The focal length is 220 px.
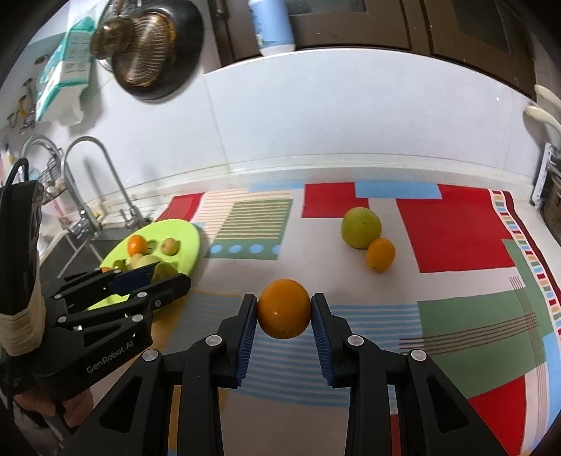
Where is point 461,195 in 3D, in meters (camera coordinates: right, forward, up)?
(0.316, 0.282, 0.083)

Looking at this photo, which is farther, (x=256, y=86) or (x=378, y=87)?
(x=256, y=86)

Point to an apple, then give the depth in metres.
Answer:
(361, 227), 0.230 metres

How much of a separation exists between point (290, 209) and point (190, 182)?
24.0cm

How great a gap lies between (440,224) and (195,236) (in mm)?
365

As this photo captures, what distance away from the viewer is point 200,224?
360mm

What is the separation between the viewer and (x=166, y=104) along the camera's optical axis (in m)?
0.317

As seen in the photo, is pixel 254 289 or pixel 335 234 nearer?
pixel 254 289

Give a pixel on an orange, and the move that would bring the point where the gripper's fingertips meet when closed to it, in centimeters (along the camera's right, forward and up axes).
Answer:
[285, 309], offset (0.0, -2.3, 0.2)

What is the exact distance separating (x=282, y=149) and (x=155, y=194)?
33.4 centimetres

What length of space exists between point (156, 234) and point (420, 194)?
469 mm

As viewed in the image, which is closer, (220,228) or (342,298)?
(342,298)

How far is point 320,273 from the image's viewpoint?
0.240 meters

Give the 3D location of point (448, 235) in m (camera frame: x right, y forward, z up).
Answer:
(0.232, 0.240, 0.009)

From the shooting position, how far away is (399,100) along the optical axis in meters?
0.256

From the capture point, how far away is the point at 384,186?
0.334 meters

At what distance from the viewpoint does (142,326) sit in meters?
0.093

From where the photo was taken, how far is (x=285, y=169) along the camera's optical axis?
374mm

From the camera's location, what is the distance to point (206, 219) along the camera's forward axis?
36.7cm
